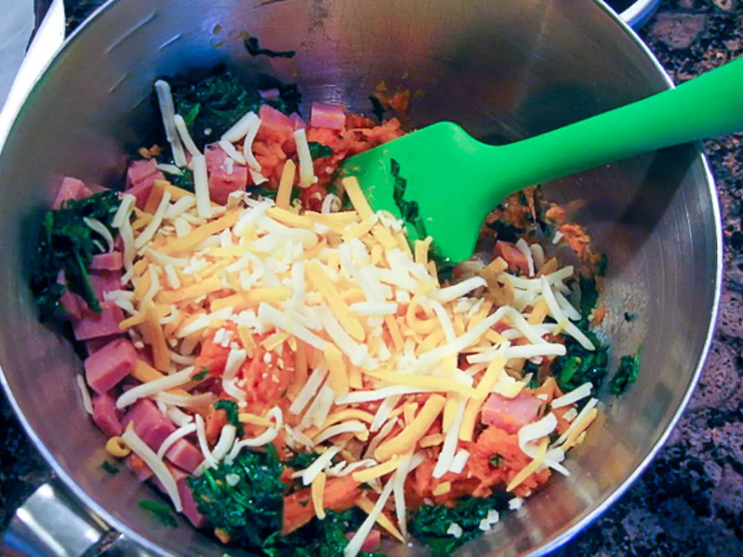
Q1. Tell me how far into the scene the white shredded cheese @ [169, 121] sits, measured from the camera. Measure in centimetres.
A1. 34.3 centimetres

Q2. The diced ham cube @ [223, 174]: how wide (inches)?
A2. 0.5 inches

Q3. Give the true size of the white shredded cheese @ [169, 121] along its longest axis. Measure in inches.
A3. 1.1 inches

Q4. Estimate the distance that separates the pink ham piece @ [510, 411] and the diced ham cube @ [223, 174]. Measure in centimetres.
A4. 11.3 centimetres

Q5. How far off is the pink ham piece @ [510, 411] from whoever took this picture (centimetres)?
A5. 31.7 centimetres

